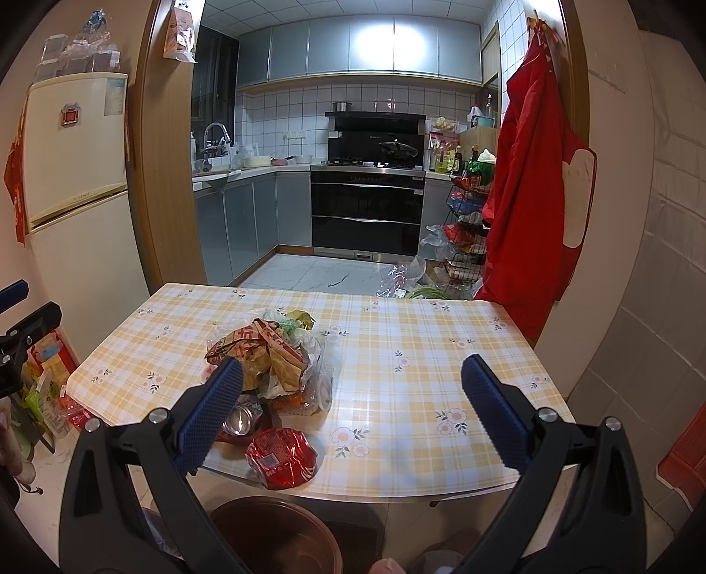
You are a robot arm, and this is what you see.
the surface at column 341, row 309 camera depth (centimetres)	76.5
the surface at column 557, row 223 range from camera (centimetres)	58.2
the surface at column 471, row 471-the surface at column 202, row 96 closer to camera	surface at column 471, row 471
